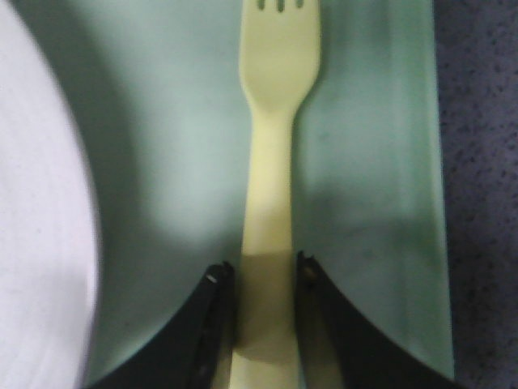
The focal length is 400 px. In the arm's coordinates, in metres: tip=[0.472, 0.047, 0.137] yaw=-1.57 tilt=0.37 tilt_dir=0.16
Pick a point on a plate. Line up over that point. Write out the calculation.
Plate: pixel (47, 211)
Where the gripper would land: (266, 294)
Offset right in the image ~ -0.068 m
Offset up in the image ~ 0.025 m
Image right, in the arm's axes = (cos(yaw), sin(yaw)) = (cos(-1.57), sin(-1.57)) = (0.001, -1.000)
Image up, in the arm's axes = (-sin(yaw), cos(yaw)) = (1.000, 0.001)
Move = offset right * image right + offset up * image up = -0.068 * (0.001, -1.000) + 0.025 * (1.000, 0.001) = (0.025, 0.068) m
Target = tip + move = (0.472, 0.047) + (0.025, 0.068) = (0.497, 0.115) m
Distance to move = sqrt(0.025**2 + 0.068**2) = 0.072 m
Lined up to begin with (within 0.02 m)? 0.072 >= 0.02, so no
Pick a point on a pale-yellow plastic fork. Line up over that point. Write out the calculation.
Pale-yellow plastic fork: pixel (279, 57)
Where the gripper would land: (266, 294)
Offset right in the image ~ 0.005 m
Offset up in the image ~ 0.071 m
Image right, in the arm's axes = (cos(yaw), sin(yaw)) = (cos(-1.57), sin(-1.57)) = (0.001, -1.000)
Image up, in the arm's axes = (-sin(yaw), cos(yaw)) = (1.000, 0.001)
Move = offset right * image right + offset up * image up = 0.005 * (0.001, -1.000) + 0.071 * (1.000, 0.001) = (0.071, -0.005) m
Target = tip + move = (0.472, 0.047) + (0.071, -0.005) = (0.543, 0.042) m
Distance to move = sqrt(0.071**2 + (-0.005)**2) = 0.071 m
Lined up to begin with (within 0.02 m)? 0.071 >= 0.02, so no
